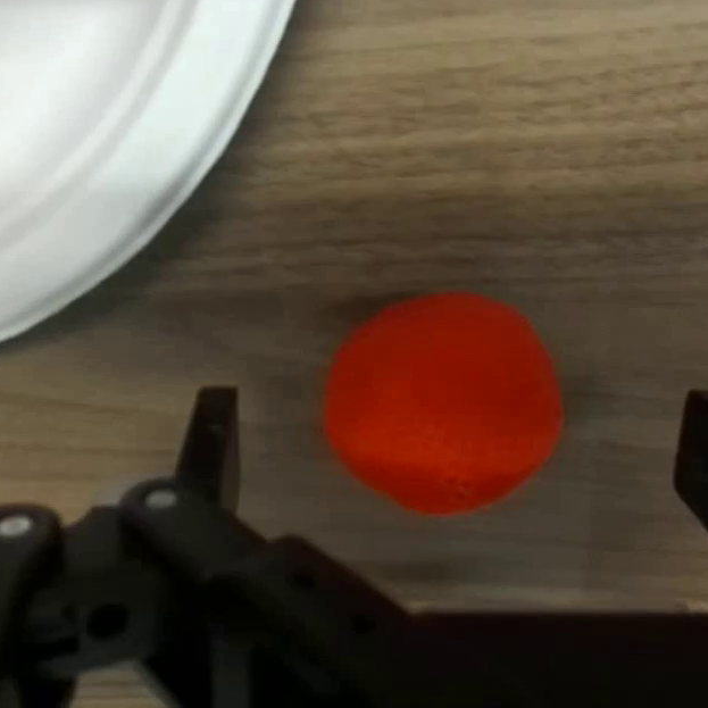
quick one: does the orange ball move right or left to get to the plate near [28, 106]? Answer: left
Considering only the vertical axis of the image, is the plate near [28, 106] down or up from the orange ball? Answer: up
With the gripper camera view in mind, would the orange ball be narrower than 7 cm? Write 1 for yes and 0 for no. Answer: 1
